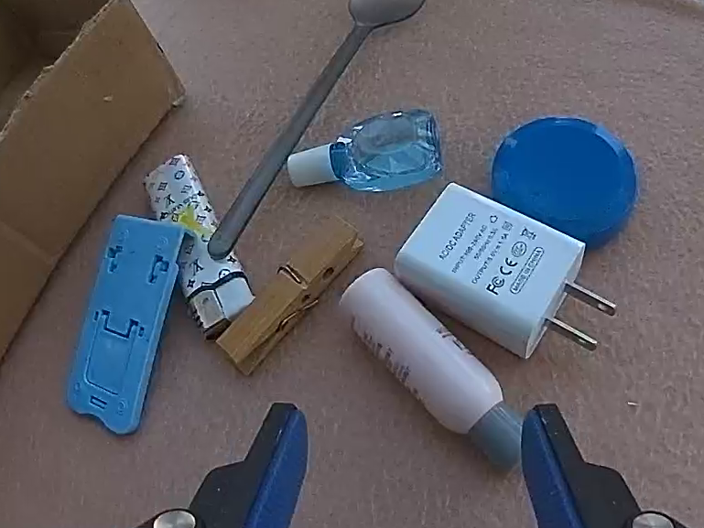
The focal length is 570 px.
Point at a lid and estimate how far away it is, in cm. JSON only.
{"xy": [565, 179], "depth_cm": 17.8}
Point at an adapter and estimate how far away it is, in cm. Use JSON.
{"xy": [488, 264], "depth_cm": 15.9}
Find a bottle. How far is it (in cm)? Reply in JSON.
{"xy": [424, 355], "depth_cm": 15.5}
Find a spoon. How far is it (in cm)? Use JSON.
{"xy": [317, 92], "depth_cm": 21.5}
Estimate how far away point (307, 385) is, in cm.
17.4
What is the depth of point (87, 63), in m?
0.182
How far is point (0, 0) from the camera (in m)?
0.244
